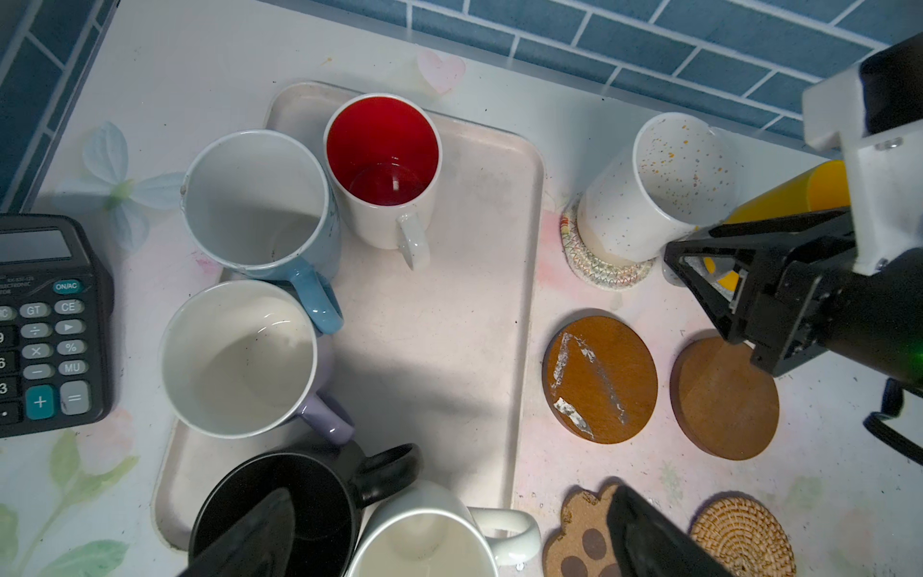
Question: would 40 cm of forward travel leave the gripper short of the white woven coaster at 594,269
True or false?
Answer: false

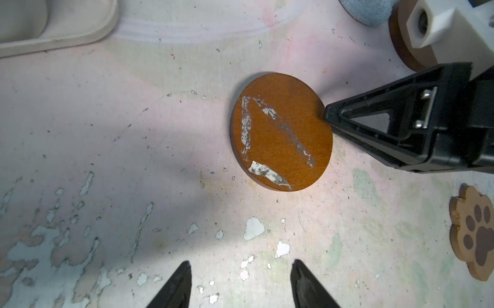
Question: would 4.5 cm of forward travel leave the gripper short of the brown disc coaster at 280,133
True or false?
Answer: true

